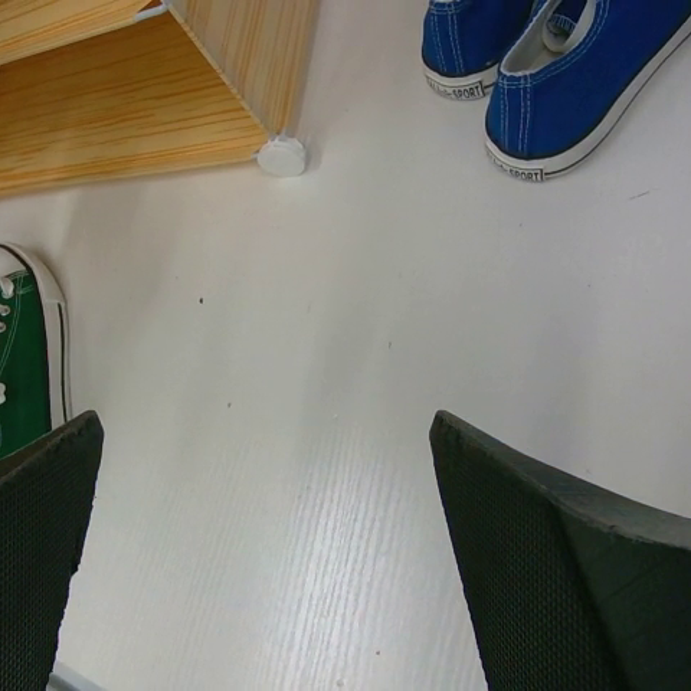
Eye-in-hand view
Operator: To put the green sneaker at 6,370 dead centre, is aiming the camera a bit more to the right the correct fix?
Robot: no
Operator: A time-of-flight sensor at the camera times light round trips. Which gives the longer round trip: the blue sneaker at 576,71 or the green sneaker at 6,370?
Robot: the green sneaker
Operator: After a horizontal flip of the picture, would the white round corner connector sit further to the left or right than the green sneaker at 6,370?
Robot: left
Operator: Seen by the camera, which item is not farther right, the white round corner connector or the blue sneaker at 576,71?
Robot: the white round corner connector
